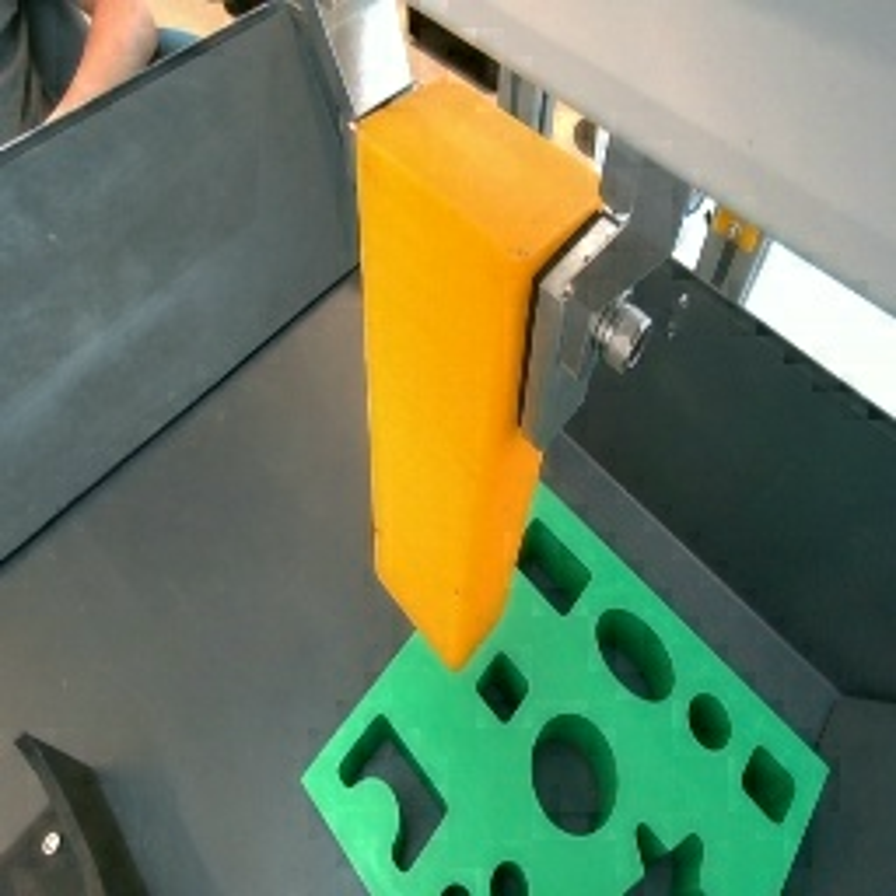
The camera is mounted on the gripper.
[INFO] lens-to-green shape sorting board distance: 36.0 centimetres.
